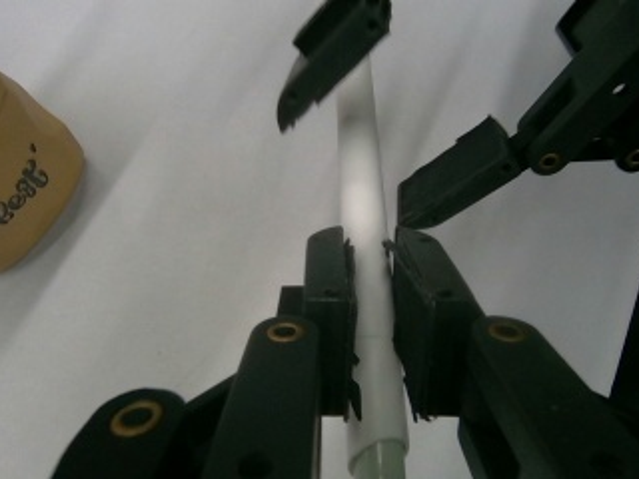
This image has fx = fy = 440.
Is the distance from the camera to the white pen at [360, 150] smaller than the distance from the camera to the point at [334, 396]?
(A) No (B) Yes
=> A
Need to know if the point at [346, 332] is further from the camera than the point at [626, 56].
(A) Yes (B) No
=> B
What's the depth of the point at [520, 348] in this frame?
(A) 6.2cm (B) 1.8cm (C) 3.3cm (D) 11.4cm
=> A
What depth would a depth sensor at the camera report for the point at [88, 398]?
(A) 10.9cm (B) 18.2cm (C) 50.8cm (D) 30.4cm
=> B
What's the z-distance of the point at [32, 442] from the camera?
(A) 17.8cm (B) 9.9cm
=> A
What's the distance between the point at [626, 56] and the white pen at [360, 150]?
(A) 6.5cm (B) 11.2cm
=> A
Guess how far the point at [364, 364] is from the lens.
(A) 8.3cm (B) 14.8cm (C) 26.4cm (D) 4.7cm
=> A
